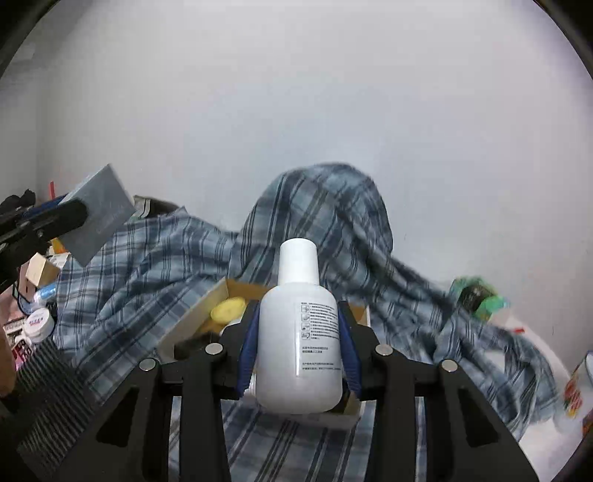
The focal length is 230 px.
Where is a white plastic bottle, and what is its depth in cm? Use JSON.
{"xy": [299, 362], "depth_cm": 7.9}
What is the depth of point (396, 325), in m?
0.313
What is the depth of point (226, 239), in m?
0.469
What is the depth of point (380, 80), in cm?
34.8
